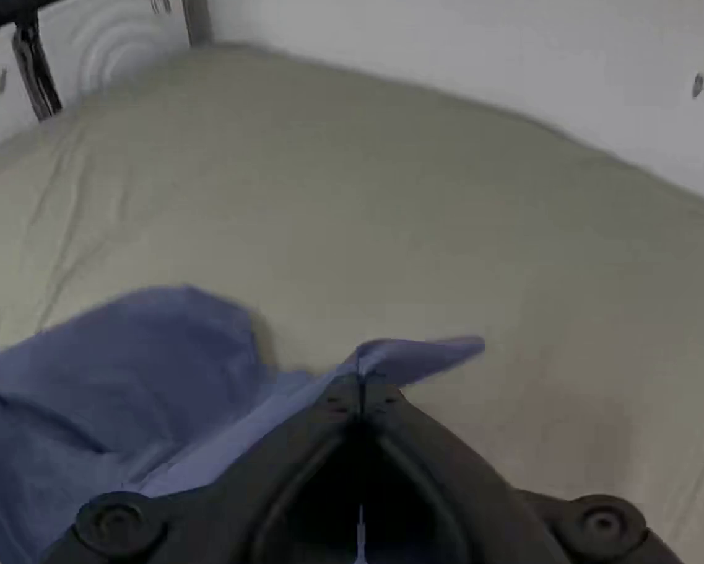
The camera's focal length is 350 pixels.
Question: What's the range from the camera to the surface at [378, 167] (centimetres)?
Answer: Approximately 50.3 cm.

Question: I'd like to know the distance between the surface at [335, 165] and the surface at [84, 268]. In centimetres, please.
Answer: roughly 38.4 cm

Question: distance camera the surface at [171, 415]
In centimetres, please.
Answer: Looks like 26.6 cm.

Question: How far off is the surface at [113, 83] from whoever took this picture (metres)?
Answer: Roughly 0.934 m.

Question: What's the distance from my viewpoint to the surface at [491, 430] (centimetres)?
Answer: The camera is 25.7 cm from the surface at [491, 430].

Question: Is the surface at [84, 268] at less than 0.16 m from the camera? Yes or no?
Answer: No

